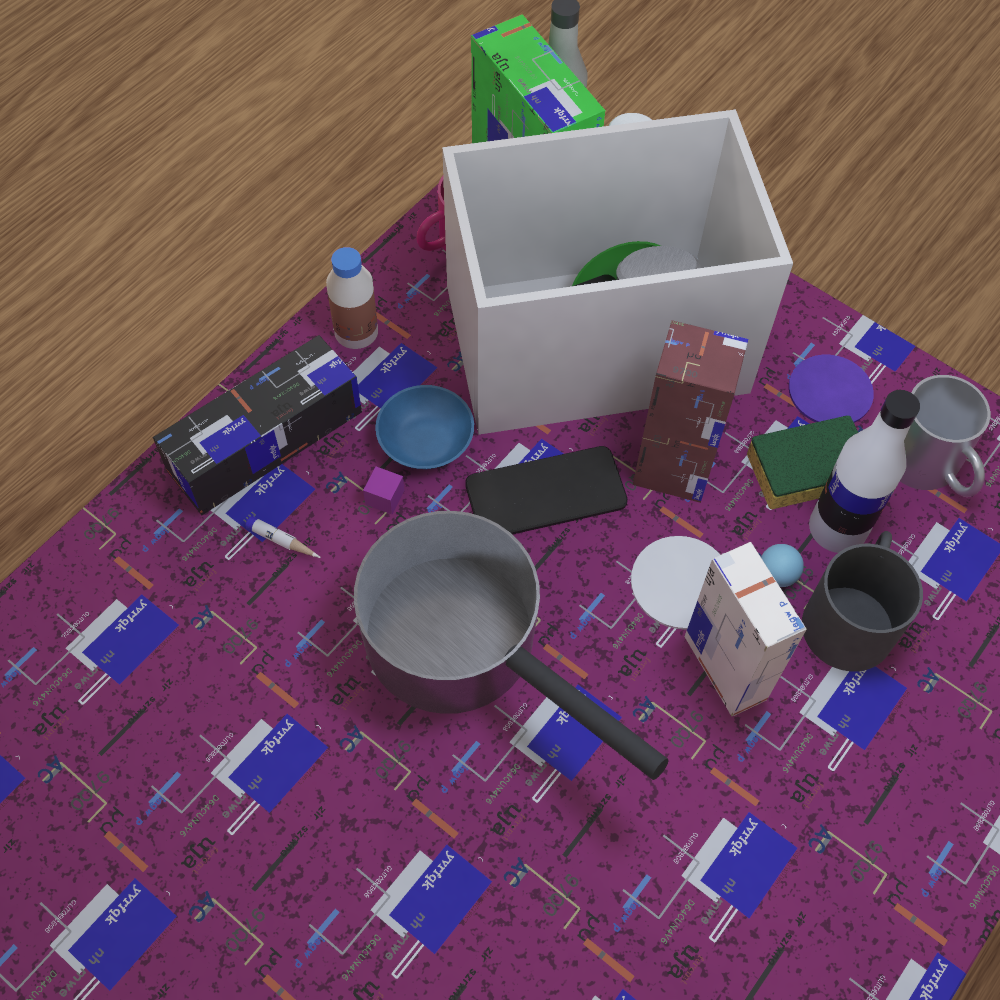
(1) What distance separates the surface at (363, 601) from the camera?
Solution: 4.0 ft
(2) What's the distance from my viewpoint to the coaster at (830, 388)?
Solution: 4.6 ft
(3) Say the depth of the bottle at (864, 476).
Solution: 3.9 ft
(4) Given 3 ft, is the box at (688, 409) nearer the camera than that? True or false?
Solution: false
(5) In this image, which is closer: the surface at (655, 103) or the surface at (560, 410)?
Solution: the surface at (560, 410)
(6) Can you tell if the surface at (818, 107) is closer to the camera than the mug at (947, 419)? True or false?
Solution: false
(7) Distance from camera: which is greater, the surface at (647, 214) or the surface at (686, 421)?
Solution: the surface at (647, 214)
